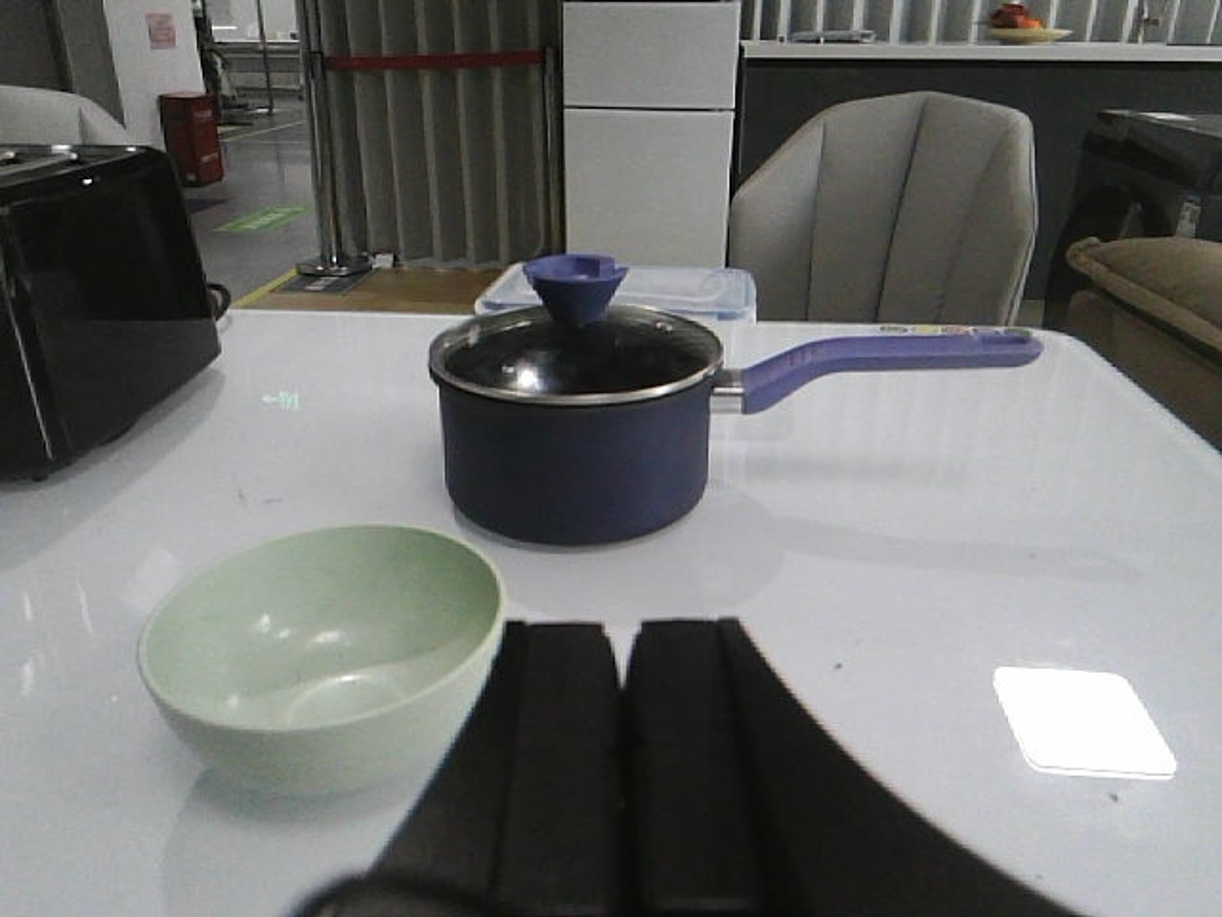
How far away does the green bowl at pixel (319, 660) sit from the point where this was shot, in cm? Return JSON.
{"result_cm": 44}
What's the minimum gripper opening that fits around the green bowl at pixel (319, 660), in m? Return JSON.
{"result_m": 0.13}
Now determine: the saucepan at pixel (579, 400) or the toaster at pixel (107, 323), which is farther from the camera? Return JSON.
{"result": "toaster"}
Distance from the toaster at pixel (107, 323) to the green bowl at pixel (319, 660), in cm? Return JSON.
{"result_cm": 32}
